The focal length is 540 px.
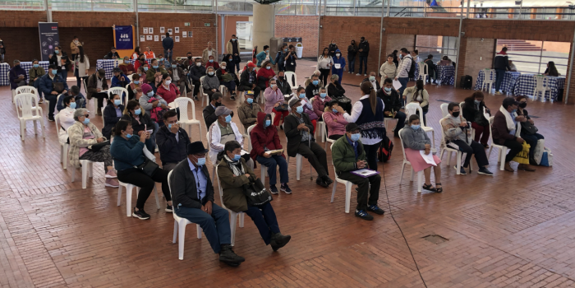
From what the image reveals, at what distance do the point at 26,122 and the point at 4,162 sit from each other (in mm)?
4424

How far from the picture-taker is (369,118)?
30.7 feet

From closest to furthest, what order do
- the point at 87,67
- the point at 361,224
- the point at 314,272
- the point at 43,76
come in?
the point at 314,272 → the point at 361,224 → the point at 43,76 → the point at 87,67

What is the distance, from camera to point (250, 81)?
1723cm

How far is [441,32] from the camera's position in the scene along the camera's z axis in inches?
964

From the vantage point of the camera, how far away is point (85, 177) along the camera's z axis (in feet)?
30.6

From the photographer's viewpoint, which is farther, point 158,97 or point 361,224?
point 158,97

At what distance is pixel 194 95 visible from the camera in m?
19.0

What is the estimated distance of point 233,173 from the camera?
23.1ft

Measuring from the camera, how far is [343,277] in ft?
21.0

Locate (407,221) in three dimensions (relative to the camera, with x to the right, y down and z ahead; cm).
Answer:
(182, 118, 824)

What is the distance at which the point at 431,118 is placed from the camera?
1650cm

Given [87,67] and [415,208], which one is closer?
[415,208]

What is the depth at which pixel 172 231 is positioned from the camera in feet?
25.1

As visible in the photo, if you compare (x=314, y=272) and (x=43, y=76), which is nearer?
(x=314, y=272)

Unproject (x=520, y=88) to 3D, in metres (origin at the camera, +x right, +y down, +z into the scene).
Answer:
(9.19, -2.19, 21.39)

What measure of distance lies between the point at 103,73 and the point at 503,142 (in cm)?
1078

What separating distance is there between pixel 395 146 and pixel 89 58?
2211 centimetres

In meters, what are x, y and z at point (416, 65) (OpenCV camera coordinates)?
(6.01, -3.64, 25.16)

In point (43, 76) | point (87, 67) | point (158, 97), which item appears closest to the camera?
point (158, 97)

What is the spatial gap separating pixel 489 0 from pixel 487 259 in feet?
61.1

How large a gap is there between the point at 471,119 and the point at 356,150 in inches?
179

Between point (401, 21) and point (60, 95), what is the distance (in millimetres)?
18020
